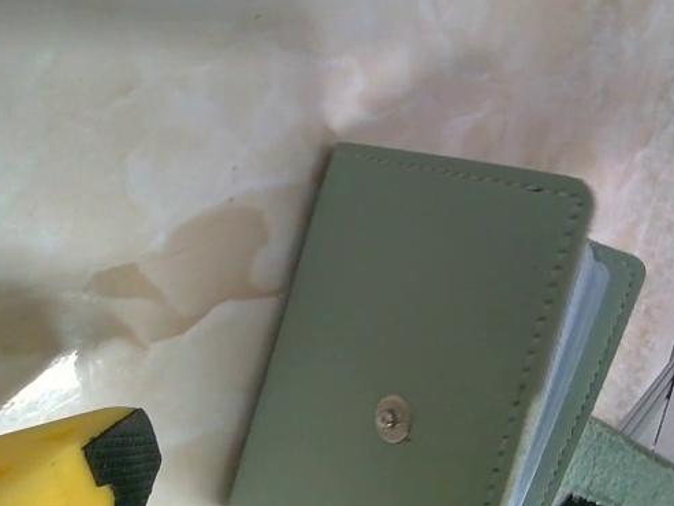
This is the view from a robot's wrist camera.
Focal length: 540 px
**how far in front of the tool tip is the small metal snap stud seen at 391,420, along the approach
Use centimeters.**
About 1.6 cm.

